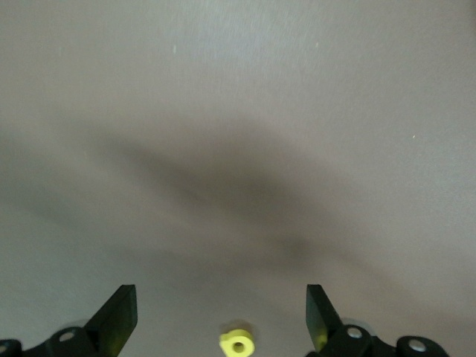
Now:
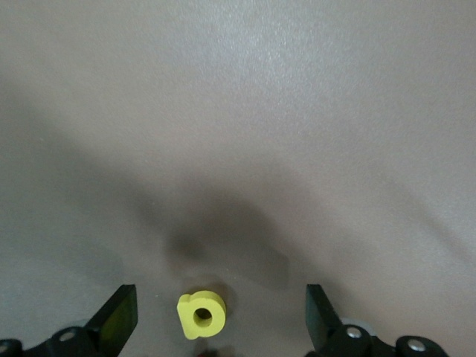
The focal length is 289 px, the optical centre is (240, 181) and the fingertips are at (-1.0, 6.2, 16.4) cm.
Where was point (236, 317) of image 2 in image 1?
[261, 341]
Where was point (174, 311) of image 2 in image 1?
[218, 344]
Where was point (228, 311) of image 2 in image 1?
[255, 339]
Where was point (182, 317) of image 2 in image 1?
[225, 349]
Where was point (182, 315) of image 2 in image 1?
[225, 348]
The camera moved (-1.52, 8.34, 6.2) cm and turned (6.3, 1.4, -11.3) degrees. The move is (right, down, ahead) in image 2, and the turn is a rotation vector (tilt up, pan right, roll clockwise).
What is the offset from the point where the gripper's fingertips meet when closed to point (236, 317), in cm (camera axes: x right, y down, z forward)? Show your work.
Same point in image 1: (261, 341)
Lens distortion: small
Corrected for the turn = (261, 341) rotated by (-6.3, -1.4, 11.3) degrees = (218, 386)
Shift in y = 386 - 317 = 69 px
Pixels from centre = 386 - 181 = 205 px
Depth = (focal length * move down - pixels from centre * move ahead) / shift = (289 * 8.34 - 205 * 6.2) / 69 = (2410.26 - 1271) / 69 = 1139.26 / 69 = 16.5 cm
Right of the camera = (x - centre x) * depth / focal length = (236 - 240) * 16.5 / 289 = -0.2 cm
Down from the camera = (y - centre y) * depth / focal length = (317 - 181) * 16.5 / 289 = 7.8 cm
Offset = (right, down, depth) - fingertips = (-0.2, 7.8, 16.5) - (-1.0, 6.2, 16.4) = (0.8, 1.6, 0.1) cm
Between the fingers? maybe
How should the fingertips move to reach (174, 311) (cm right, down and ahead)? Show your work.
Same point in image 1: (218, 344)
Lens distortion: small
Corrected for the turn = (218, 344) rotated by (-6.3, -1.4, 11.3) degrees = (172, 380)
Shift in y = 380 - 311 = 69 px
Pixels from centre = 380 - 181 = 199 px
Depth = (focal length * move down - pixels from centre * move ahead) / shift = (289 * 8.34 - 199 * 6.2) / 69 = (2410.26 - 1233.8) / 69 = 1176.46 / 69 = 17.1 cm
Right of the camera = (x - centre x) * depth / focal length = (174 - 240) * 17.1 / 289 = -3.9 cm
Down from the camera = (y - centre y) * depth / focal length = (311 - 181) * 17.1 / 289 = 7.7 cm
Offset = (right, down, depth) - fingertips = (-3.9, 7.7, 17.1) - (-1.0, 6.2, 16.4) = (-2.9, 1.5, 0.7) cm
Between the fingers? maybe
